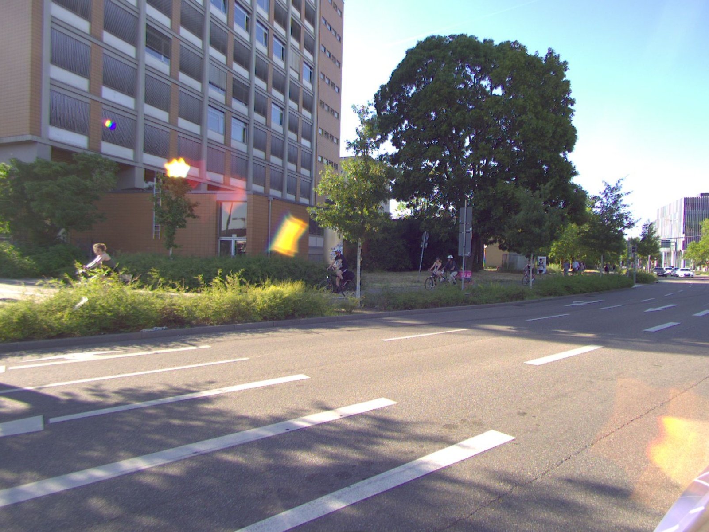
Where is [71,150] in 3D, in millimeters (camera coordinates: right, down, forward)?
(-18142, -7084, 28125)

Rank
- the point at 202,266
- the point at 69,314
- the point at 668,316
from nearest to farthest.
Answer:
the point at 69,314, the point at 668,316, the point at 202,266

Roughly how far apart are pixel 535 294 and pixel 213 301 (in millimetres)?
15027

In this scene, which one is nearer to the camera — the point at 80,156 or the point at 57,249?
the point at 57,249

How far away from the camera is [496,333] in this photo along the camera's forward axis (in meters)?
10.0

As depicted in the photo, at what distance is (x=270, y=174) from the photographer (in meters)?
48.7

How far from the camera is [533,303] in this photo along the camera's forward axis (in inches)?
721

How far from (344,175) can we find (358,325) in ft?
16.7

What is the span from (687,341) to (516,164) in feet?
83.1

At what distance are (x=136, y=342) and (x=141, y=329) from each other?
104 centimetres

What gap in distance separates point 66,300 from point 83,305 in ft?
1.69

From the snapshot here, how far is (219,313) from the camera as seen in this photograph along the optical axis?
409 inches

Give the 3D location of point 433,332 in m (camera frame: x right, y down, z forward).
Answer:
(1.78, 1.44, 9.97)

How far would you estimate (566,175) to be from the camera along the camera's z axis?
101 ft

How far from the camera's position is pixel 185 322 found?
32.3 feet

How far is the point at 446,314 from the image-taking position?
13620 mm

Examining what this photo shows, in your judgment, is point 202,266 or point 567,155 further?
point 567,155

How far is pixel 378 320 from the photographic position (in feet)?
39.2

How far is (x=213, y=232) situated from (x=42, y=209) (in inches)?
336

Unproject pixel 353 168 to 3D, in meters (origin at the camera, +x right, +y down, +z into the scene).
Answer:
(-0.01, -2.77, 13.00)

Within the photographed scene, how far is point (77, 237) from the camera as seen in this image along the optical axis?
2815cm

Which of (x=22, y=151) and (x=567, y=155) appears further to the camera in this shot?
(x=567, y=155)

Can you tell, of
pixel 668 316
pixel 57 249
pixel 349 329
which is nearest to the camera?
pixel 349 329
